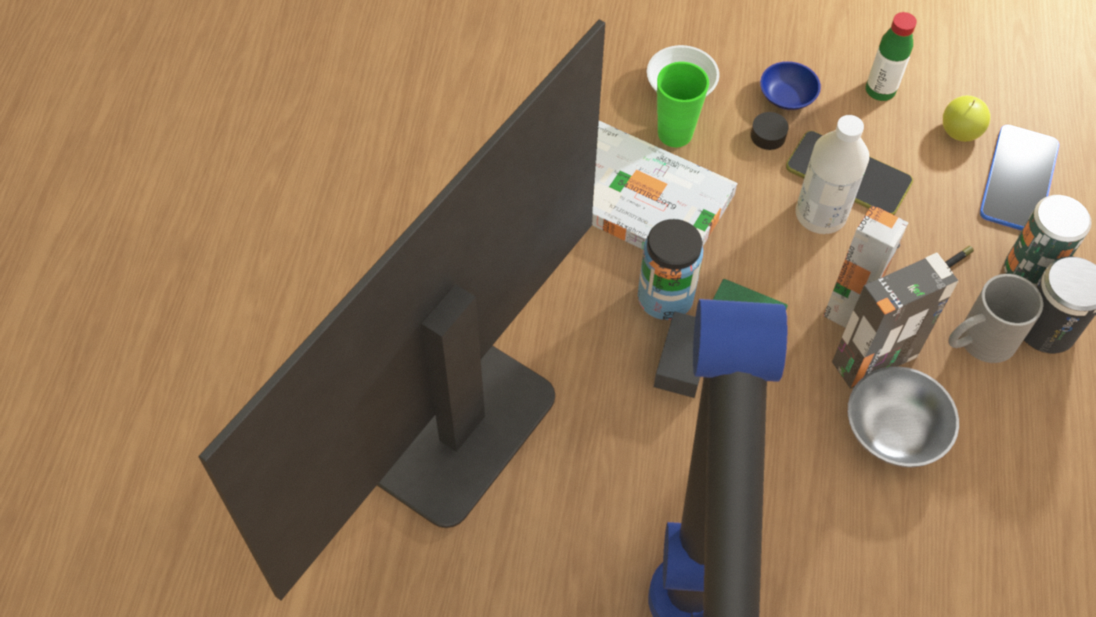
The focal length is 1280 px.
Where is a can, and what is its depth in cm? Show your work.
Pixel: (1064, 304)
Edge pixels: (1053, 353), (1075, 257)
Apparent size = √((1075 - 1053)² + (353 - 257)²) = 98 px
Real size ≈ 12.2 cm
Distance from the camera = focal length × real size / apparent size = 1280 × 12.2 / 98 = 159.3 cm
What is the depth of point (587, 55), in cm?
125.6
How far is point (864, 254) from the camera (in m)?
1.440
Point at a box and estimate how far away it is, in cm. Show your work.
Pixel: (864, 261)
Edge pixels: (844, 260), (882, 276)
Apparent size = √((882 - 844)² + (276 - 260)²) = 41 px
Real size ≈ 4.6 cm
Distance from the camera = focal length × real size / apparent size = 1280 × 4.6 / 41 = 143.6 cm
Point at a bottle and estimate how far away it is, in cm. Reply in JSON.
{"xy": [892, 58], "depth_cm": 168.0}
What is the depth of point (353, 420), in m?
1.228
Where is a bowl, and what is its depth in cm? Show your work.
Pixel: (790, 85)
Edge pixels: (763, 72), (815, 98)
Apparent size = √((815 - 763)² + (98 - 72)²) = 58 px
Real size ≈ 8.0 cm
Distance from the camera = focal length × real size / apparent size = 1280 × 8.0 / 58 = 176.6 cm
